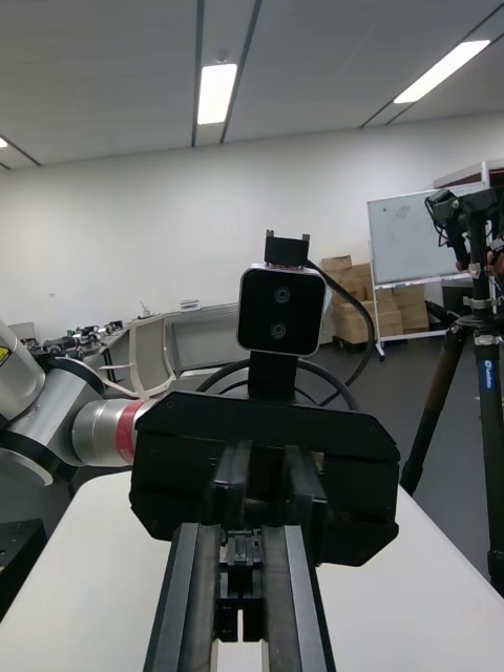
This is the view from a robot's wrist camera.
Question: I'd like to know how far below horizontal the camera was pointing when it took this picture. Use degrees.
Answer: 10°

